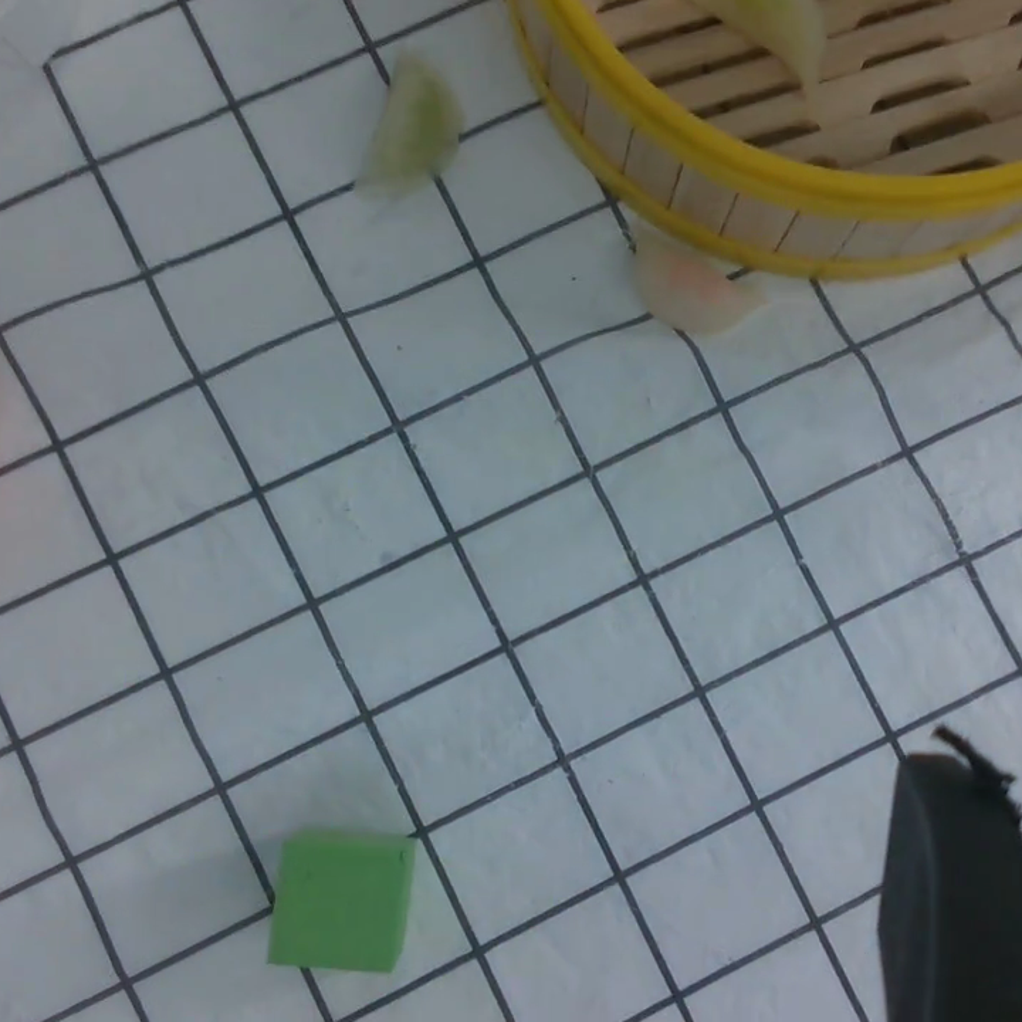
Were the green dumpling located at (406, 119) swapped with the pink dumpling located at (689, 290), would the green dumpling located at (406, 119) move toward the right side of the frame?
yes
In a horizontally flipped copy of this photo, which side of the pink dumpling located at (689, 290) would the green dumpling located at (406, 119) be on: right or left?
right
